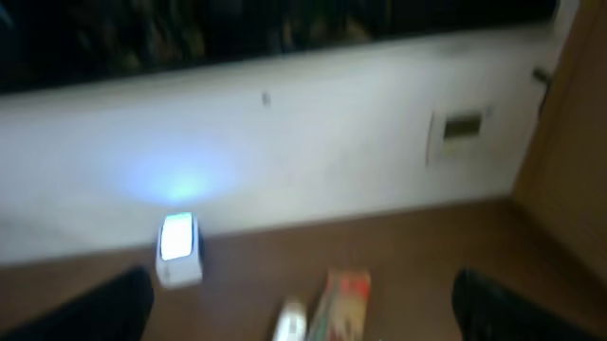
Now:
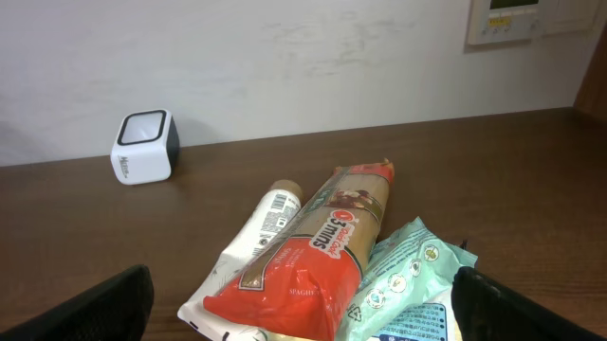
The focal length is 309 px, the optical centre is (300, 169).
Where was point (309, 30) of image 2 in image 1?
[304, 148]
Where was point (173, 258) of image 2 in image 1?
out of view
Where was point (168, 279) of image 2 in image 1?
out of view
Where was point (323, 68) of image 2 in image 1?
[315, 171]
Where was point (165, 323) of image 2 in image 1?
out of view
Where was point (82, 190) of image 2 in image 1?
hidden
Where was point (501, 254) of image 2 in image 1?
out of view
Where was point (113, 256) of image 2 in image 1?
out of view
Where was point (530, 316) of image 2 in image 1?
on the gripper
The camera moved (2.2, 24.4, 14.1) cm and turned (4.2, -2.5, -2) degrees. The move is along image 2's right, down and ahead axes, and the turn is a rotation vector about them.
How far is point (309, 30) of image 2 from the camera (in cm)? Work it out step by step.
Match in image 1: (304, 148)
Lens distortion: small
Without the rotation = (304, 148) rotated by (-4.2, 2.5, 2) degrees = (318, 171)
Parallax in y = 171 − 30 = 141 px
Pixels from centre = 171 − 169 = 2 px
Depth = (focal length × move down − pixels from centre × move ahead) / parallax = (309 × 24.4 − 2 × 14.1) / 141 = (7539.6 − 28.2) / 141 = 7511.4 / 141 = 53.3 cm
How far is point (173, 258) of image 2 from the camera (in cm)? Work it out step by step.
Match in image 1: out of view, so can't triangulate
Depth ≈ 35.4 cm
